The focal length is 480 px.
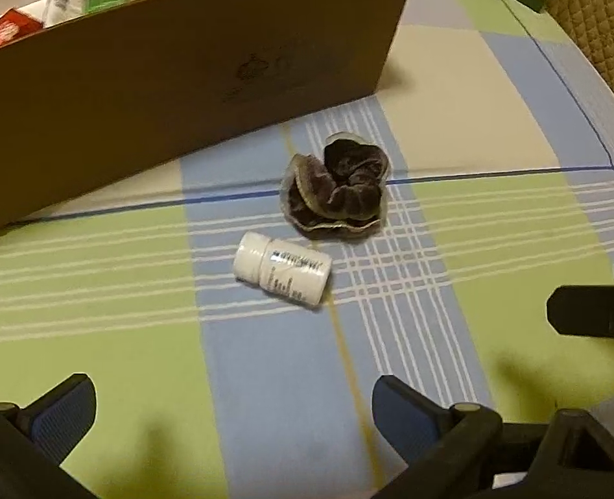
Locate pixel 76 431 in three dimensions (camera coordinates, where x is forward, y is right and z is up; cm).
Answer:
(11.1, -6.0, -4.9)

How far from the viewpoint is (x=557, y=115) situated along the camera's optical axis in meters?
0.384

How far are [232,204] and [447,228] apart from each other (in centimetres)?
13.3

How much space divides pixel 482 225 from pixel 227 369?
186 millimetres

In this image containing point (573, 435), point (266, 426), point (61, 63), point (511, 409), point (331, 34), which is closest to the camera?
point (573, 435)

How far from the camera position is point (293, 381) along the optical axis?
0.231 metres

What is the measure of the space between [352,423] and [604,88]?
0.447 metres

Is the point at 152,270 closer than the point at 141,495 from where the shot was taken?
No

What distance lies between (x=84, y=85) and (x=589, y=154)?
1.278ft

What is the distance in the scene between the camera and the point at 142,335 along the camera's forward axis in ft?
0.754

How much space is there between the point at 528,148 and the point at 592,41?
617 millimetres

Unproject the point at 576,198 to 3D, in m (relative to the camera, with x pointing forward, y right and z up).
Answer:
(0.335, 0.212, 0.040)

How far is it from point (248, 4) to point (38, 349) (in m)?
0.203

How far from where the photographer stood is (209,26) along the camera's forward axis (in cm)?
21.3

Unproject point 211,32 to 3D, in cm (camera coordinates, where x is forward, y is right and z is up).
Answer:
(21.7, -4.4, 10.7)

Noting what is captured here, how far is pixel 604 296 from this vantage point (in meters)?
0.152

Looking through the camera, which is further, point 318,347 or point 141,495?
point 318,347

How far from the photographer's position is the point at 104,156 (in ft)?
0.810

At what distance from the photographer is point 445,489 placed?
0.226ft

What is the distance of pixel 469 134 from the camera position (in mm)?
344

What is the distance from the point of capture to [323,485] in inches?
8.13

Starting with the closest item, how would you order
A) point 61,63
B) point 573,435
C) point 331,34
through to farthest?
point 573,435 → point 61,63 → point 331,34

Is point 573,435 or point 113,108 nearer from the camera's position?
point 573,435
